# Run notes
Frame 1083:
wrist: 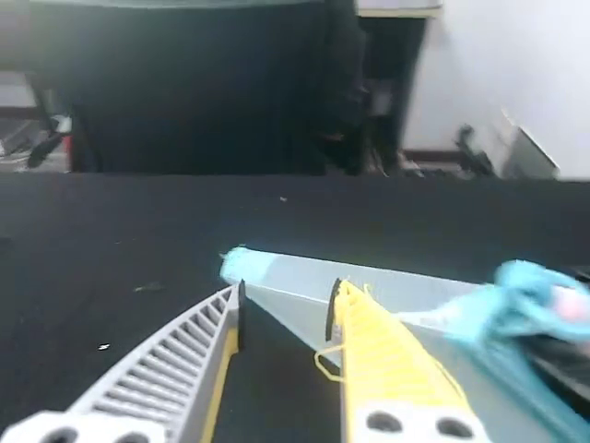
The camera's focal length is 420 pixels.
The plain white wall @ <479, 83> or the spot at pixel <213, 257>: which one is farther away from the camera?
the plain white wall @ <479, 83>
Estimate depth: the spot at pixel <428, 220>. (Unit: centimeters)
45.8 centimeters
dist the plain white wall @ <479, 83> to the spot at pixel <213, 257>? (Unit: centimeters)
126.1 centimeters
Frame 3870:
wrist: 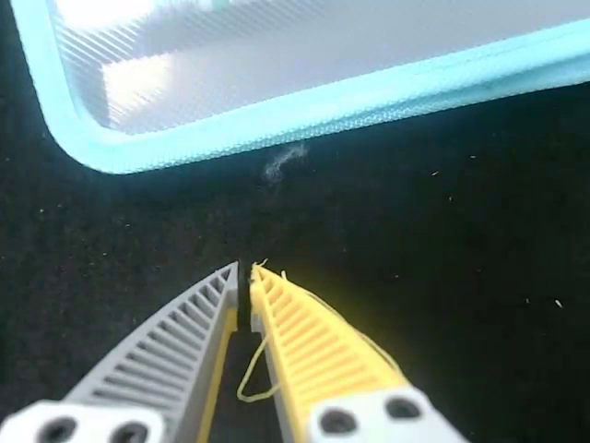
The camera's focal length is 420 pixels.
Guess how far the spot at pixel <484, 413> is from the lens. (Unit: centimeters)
13.3 centimeters
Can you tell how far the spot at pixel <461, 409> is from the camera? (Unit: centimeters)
13.3 centimeters
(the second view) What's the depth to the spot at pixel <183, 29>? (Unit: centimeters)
14.7 centimeters
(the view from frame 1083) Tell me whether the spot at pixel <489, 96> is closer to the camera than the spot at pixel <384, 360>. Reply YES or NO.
NO
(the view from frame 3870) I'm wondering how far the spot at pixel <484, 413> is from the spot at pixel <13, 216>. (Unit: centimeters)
16.6 centimeters
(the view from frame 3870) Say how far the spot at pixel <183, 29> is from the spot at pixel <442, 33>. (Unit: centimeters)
8.9 centimeters
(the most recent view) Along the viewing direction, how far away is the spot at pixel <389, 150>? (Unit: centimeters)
14.1 centimeters
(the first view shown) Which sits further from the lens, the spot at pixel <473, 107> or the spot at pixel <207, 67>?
the spot at pixel <473, 107>
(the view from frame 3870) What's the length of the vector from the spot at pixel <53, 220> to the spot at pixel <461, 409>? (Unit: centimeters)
14.6 centimeters
